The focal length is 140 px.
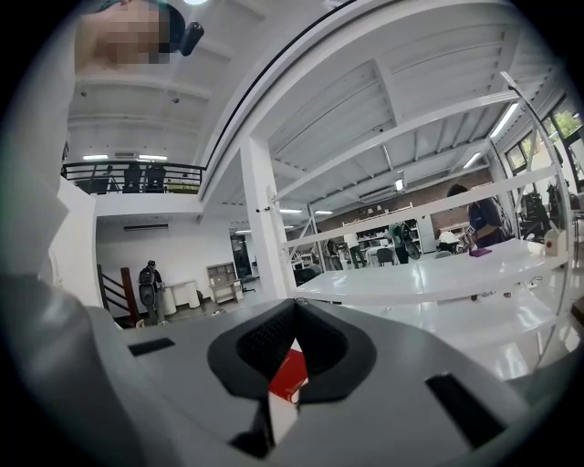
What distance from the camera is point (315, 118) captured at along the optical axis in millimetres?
1459

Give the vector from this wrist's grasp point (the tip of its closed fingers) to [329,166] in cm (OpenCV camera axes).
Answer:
(22.6, -46.6, 69.7)

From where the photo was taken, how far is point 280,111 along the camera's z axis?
1.05 meters

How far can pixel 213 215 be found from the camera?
13.285 feet

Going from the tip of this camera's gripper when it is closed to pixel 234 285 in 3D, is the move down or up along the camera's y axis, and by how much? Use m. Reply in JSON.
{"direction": "down", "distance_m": 1.621}

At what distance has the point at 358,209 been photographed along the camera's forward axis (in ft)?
16.15

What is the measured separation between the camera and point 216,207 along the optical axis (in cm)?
336.8

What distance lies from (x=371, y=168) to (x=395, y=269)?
87.4 centimetres

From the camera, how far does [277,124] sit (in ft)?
3.94

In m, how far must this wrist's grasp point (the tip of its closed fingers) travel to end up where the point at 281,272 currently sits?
1.14

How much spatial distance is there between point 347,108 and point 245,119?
125.3cm

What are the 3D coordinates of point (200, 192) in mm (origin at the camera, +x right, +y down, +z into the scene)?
(-2104, -877, 2668)

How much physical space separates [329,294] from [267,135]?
5.419 feet

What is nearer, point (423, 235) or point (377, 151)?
point (377, 151)

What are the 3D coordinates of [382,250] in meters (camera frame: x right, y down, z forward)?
(2.449, 0.506, 3.460)

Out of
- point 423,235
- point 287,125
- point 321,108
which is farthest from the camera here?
point 423,235

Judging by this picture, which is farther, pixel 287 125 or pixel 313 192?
pixel 287 125

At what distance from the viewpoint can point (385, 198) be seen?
4609mm

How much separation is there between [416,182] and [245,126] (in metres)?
5.37

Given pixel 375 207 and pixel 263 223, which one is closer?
pixel 263 223

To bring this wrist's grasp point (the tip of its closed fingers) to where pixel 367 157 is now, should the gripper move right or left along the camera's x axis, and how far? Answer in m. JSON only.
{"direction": "right", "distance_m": 0.471}

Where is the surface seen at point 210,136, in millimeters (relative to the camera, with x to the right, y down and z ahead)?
(-2512, -2856, 3245)

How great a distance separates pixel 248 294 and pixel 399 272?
185.39 inches

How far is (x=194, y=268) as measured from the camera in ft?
11.61

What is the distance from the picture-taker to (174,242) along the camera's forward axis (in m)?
3.29

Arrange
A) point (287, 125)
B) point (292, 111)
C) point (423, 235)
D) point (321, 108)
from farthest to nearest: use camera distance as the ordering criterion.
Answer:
point (423, 235)
point (287, 125)
point (321, 108)
point (292, 111)

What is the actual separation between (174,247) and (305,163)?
4158mm
